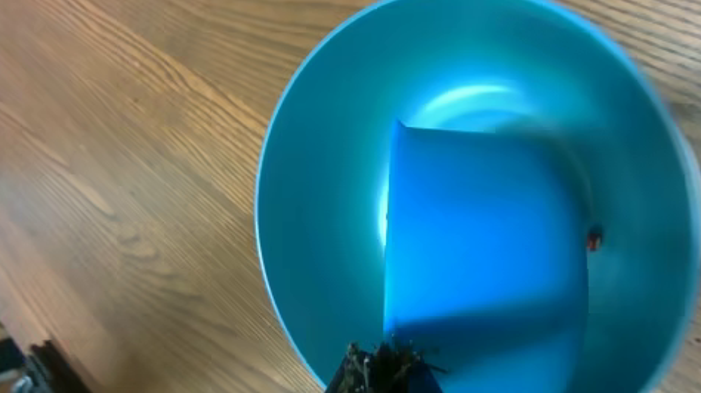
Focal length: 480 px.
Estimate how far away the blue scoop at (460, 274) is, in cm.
11.1
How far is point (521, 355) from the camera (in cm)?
10.5
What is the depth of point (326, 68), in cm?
19.5
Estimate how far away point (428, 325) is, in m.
0.10
